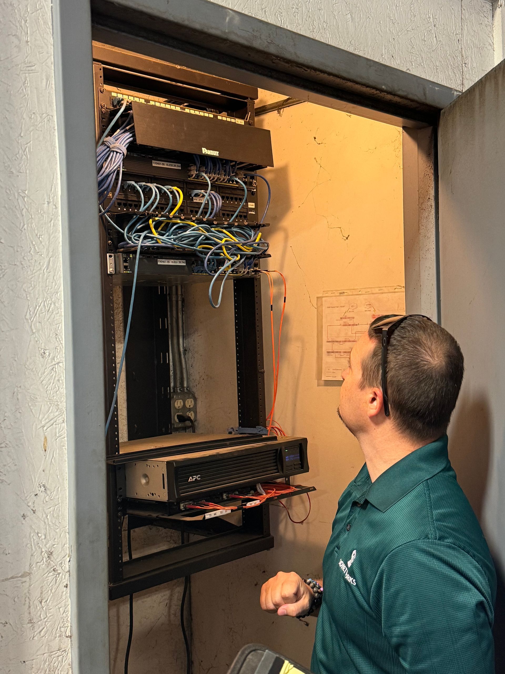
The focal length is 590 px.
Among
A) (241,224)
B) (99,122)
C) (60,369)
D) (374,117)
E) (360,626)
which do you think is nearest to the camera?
(60,369)

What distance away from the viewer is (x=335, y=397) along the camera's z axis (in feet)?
7.45

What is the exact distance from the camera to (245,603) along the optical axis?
8.28ft

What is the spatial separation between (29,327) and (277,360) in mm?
1733

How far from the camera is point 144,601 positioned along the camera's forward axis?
2533 mm

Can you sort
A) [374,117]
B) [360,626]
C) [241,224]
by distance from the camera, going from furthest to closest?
1. [241,224]
2. [374,117]
3. [360,626]

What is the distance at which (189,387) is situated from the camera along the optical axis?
2691 millimetres

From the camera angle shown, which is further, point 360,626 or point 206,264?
point 206,264

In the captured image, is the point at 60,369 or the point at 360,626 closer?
the point at 60,369

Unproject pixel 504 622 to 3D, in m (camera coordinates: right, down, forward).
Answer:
(0.47, 0.53, 1.10)

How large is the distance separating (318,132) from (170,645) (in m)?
2.29

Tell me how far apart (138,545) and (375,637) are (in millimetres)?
1656

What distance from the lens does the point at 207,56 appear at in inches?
40.4

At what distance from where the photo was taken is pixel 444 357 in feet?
3.79

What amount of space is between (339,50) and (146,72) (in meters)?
0.82

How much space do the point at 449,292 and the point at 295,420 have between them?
1181mm

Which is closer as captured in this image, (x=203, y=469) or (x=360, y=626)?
(x=360, y=626)

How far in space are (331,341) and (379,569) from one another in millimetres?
1359

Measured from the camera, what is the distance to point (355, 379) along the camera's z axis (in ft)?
4.12

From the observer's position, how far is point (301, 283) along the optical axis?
2385mm

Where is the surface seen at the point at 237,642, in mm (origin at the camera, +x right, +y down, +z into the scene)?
(-63, 1308, 2533)

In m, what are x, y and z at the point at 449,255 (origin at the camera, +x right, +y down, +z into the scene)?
(0.44, -0.18, 1.33)

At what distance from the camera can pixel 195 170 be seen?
1.80 meters
